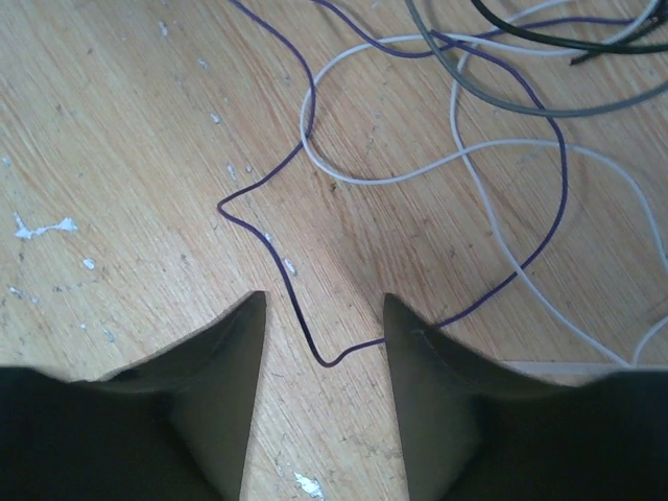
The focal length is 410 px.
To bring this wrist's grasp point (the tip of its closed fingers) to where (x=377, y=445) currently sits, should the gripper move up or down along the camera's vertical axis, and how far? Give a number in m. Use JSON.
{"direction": "down", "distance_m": 0.071}

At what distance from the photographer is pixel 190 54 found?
0.196 meters

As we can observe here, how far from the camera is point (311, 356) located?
19.3 centimetres

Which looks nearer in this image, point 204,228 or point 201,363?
point 201,363

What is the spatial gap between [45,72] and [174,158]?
0.291 feet

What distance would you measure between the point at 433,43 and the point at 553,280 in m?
0.111

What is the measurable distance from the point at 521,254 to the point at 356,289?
72 mm

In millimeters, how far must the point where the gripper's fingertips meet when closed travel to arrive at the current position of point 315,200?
57

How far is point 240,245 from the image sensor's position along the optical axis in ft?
0.645

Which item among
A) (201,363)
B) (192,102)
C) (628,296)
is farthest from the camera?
(192,102)

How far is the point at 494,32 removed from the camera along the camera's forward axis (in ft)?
0.554

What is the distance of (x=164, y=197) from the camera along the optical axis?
0.667 ft

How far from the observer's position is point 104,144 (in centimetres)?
20.9

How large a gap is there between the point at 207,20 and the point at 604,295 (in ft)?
0.709

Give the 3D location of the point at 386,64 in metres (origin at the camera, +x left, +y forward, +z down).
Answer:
(-0.022, 0.178, -0.083)

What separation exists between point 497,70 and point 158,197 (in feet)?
0.549

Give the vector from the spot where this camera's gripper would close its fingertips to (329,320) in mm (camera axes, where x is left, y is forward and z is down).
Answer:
(-2, 41, 13)

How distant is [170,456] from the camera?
0.199ft

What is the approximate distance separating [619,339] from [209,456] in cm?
16.6

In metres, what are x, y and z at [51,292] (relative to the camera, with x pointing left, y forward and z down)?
(0.155, 0.220, 0.022)

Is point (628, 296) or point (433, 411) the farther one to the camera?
point (628, 296)

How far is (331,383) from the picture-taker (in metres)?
0.192

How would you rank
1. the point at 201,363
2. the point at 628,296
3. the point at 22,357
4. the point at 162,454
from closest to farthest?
the point at 162,454 → the point at 201,363 → the point at 628,296 → the point at 22,357

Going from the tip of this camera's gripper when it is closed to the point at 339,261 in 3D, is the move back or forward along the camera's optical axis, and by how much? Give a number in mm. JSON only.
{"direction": "forward", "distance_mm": 39}

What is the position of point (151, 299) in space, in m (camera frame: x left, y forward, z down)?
(0.094, 0.208, 0.023)

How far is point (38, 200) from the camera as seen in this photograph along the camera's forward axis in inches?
8.61

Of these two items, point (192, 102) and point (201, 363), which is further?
point (192, 102)
